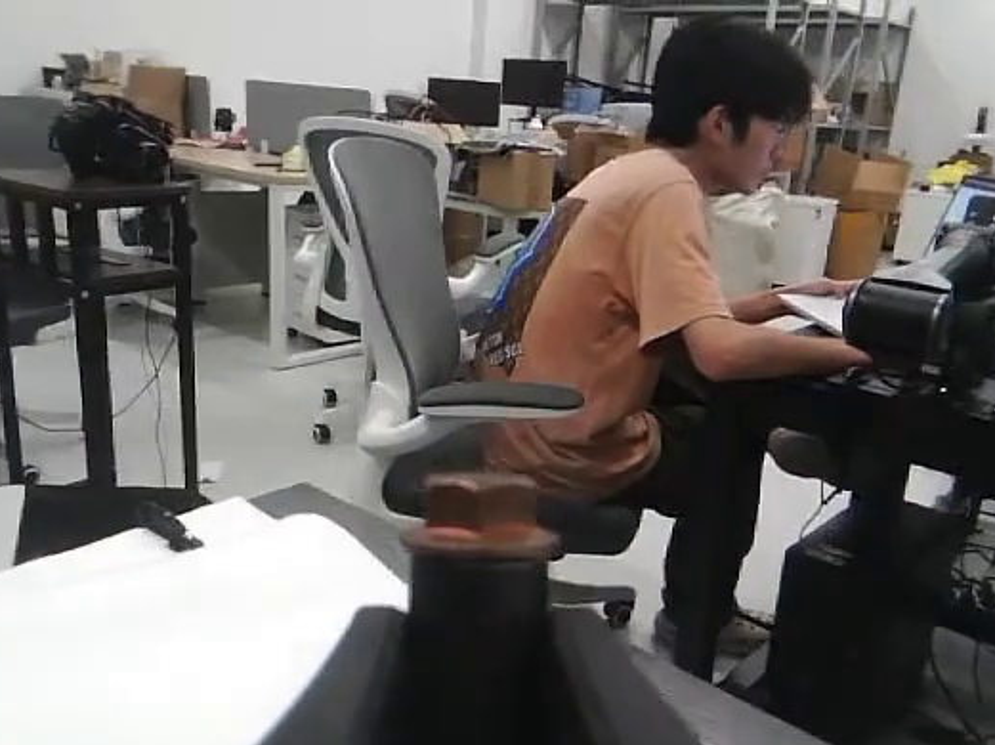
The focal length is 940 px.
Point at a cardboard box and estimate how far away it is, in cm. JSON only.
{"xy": [867, 182], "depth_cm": 580.6}
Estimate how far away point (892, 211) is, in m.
5.927
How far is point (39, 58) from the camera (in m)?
4.158
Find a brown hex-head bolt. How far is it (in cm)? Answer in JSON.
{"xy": [478, 510], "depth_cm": 11.4}
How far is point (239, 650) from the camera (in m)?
0.598
